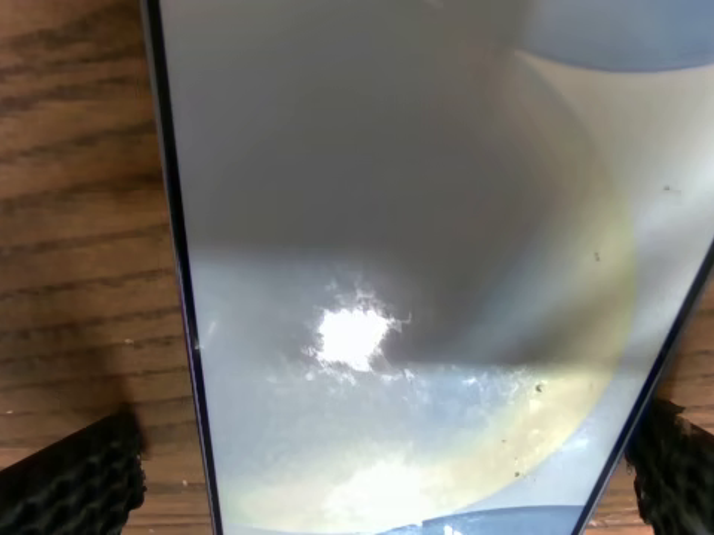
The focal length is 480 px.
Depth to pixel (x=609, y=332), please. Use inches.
3.0 inches
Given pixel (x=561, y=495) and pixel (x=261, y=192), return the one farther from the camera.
pixel (x=561, y=495)
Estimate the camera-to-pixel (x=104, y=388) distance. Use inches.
3.6 inches
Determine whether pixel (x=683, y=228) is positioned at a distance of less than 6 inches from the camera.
yep
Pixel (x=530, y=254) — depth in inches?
2.7 inches
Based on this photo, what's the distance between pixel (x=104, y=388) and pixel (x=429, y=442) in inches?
2.4 inches
